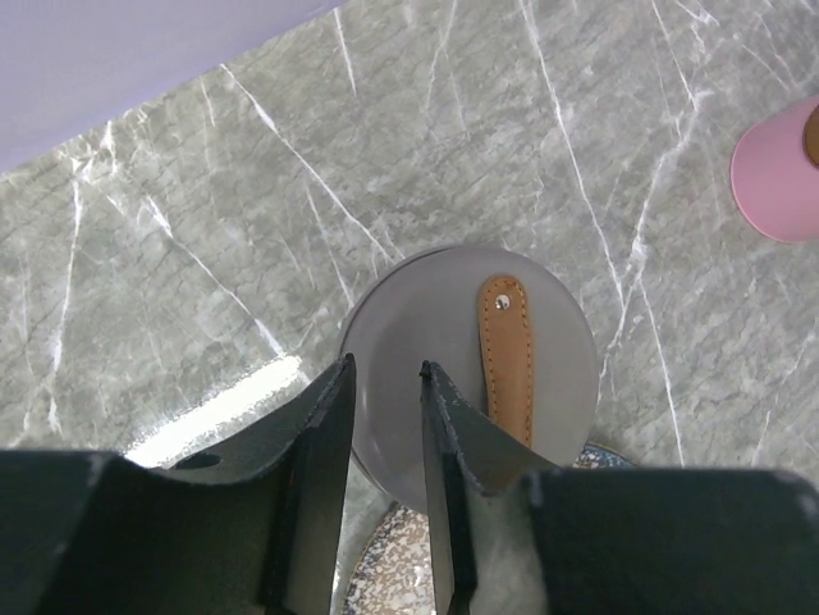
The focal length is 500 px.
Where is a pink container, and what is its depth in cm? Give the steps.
Location: (774, 178)
Edge pixels: (774, 117), (774, 238)
Size in the image = 238 - 117 = 121 px
True size ≈ 9.3 cm
Distance = focal length · true size / size in the image = 500 · 9.3 / 121 = 38.4 cm
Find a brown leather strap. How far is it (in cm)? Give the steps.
Location: (507, 352)
Edge pixels: (483, 363), (533, 359)
Size in the image = √((533 - 483)² + (363 - 359)²) = 50 px
True size ≈ 1.8 cm
Distance = focal length · true size / size in the image = 500 · 1.8 / 50 = 18.0 cm
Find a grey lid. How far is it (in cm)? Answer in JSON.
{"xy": [416, 317], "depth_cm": 17.9}
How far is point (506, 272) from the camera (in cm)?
18.9
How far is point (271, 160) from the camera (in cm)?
34.9
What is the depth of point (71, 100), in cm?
33.0
